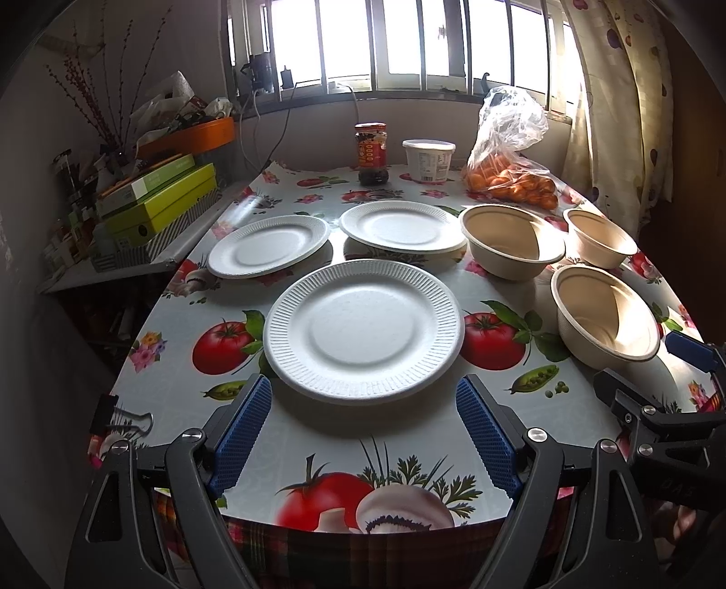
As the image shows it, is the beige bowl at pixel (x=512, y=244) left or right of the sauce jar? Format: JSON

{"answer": "right"}

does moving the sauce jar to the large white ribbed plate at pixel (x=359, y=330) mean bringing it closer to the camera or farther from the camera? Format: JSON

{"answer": "closer"}

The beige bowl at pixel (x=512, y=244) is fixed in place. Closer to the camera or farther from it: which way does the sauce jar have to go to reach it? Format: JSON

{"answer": "closer"}

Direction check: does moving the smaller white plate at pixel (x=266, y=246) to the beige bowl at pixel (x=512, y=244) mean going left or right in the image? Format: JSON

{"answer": "right"}

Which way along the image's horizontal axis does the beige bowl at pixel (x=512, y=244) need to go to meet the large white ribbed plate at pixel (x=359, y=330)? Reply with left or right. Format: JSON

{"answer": "left"}

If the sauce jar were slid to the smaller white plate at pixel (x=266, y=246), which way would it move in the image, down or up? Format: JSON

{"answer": "down"}

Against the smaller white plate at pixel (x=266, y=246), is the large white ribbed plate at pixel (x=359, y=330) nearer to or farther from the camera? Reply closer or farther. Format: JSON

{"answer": "closer"}

